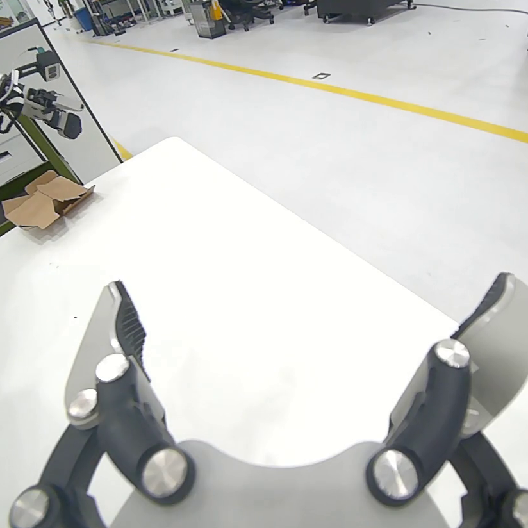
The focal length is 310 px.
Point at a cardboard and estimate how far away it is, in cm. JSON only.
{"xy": [52, 196], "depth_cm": 58.5}
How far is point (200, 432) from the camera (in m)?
0.297
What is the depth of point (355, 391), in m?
0.295
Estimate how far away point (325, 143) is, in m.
1.741
